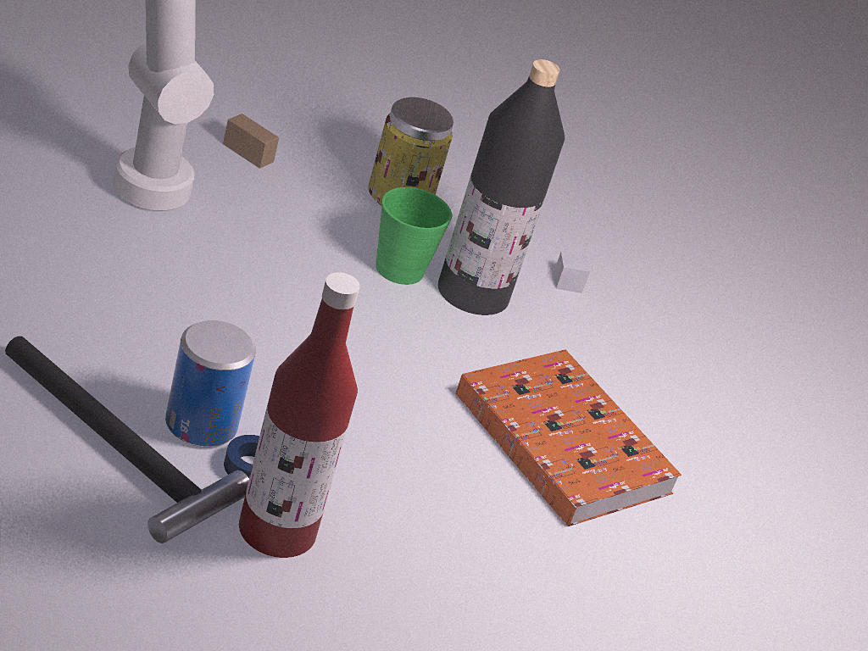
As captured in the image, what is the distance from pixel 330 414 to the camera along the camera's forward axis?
151.1 cm

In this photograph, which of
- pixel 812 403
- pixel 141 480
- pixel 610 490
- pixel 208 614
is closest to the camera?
pixel 208 614

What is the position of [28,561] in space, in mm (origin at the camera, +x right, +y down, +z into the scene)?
(-364, 212, 1537)

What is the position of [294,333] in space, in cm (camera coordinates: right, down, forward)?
(-15.4, 0.9, 188.7)

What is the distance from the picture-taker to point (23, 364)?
5.636 feet

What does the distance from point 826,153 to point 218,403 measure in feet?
3.97

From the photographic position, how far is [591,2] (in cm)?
273.5

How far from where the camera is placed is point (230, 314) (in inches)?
74.25

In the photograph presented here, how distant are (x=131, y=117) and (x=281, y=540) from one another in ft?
2.47

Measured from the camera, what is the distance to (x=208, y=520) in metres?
1.63

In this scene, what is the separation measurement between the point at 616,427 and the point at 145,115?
2.103ft

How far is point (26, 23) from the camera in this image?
89.08 inches

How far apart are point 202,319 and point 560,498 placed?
44.1 cm

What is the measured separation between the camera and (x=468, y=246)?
1951 mm

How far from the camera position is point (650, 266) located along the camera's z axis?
2169 mm

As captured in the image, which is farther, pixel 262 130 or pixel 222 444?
pixel 262 130

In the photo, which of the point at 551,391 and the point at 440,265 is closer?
the point at 551,391
